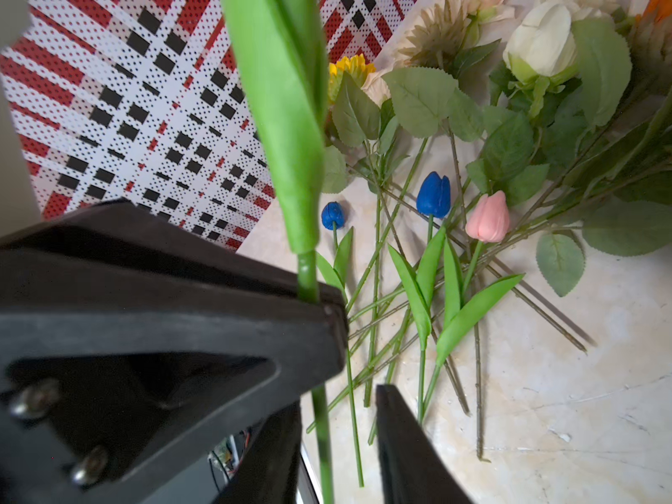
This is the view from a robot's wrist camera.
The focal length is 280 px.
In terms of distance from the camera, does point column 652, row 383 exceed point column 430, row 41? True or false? false
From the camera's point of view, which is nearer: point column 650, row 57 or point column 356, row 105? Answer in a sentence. When point column 650, row 57 and point column 356, row 105 are compared by distance to the camera, the closer is point column 650, row 57.
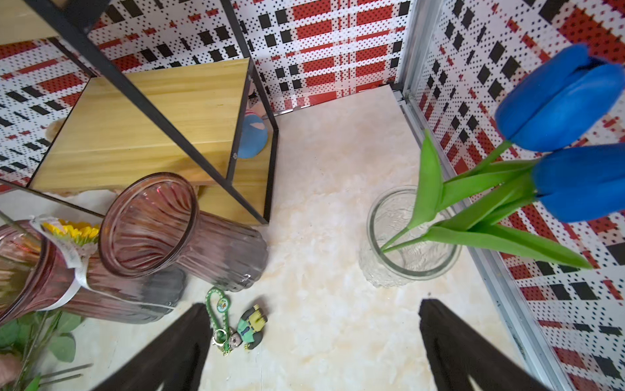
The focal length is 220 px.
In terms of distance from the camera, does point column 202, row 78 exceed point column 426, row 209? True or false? true
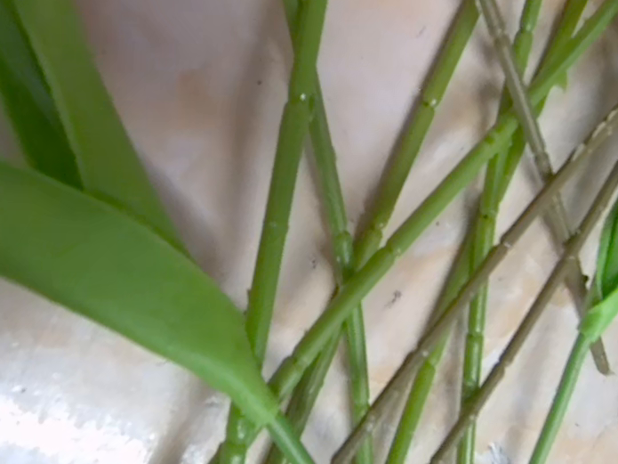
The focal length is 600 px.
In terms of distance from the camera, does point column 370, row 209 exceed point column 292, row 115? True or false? true
